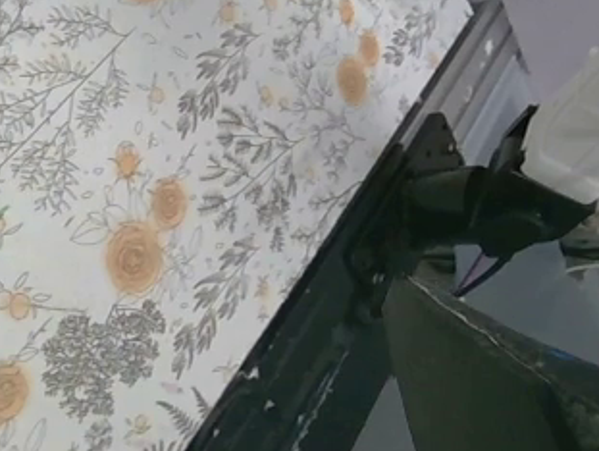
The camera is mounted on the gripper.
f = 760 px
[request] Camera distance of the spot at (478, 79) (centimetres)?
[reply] 77.8 centimetres
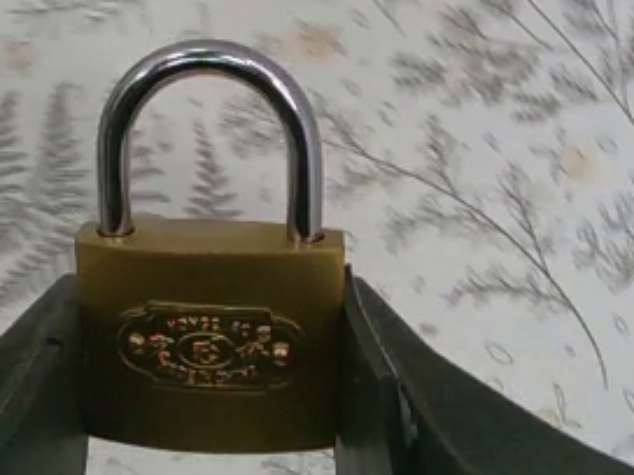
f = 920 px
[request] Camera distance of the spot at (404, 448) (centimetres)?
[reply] 8.6 centimetres
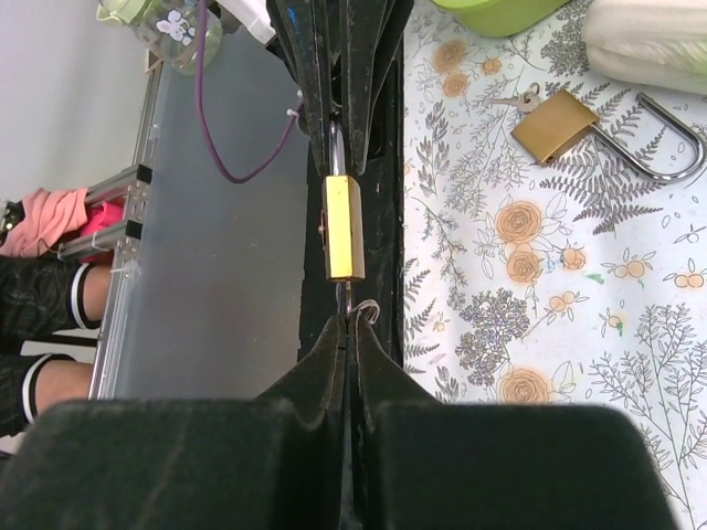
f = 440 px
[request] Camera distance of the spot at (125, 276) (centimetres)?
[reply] 75.3 centimetres
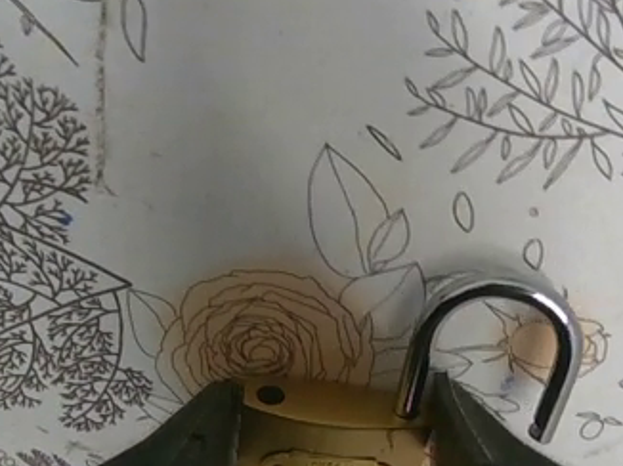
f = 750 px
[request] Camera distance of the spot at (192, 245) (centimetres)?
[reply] 13.5 centimetres
